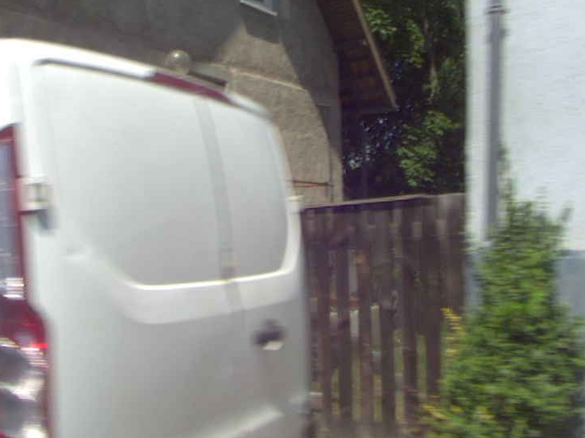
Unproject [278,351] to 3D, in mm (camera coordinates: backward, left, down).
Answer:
(-2657, 48, 430)

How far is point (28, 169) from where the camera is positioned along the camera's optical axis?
75.2 inches

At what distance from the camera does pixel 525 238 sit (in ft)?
15.3

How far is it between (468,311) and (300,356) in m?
2.19

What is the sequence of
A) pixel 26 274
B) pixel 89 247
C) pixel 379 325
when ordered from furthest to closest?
pixel 379 325, pixel 89 247, pixel 26 274

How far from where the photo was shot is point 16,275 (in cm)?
178

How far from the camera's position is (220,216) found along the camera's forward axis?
239 cm

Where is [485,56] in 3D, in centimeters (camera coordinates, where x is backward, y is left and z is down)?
(-481, -109, -89)

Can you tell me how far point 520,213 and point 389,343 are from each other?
1.11m

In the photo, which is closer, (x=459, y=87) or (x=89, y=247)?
(x=89, y=247)

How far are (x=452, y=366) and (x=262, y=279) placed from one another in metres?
2.50

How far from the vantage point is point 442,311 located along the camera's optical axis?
4.93m

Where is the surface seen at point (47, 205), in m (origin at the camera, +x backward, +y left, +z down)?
(-1.82, 0.58, -0.03)

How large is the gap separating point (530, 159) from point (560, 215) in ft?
1.12

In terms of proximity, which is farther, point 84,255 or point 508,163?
point 508,163

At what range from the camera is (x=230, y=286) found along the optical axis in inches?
94.8

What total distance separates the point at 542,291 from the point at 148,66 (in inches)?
118

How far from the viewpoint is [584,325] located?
426 cm

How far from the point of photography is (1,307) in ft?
5.77

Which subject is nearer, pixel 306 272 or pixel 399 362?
pixel 306 272

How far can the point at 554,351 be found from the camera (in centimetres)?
441

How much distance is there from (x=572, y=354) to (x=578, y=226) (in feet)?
2.27

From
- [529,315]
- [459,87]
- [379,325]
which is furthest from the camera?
[459,87]
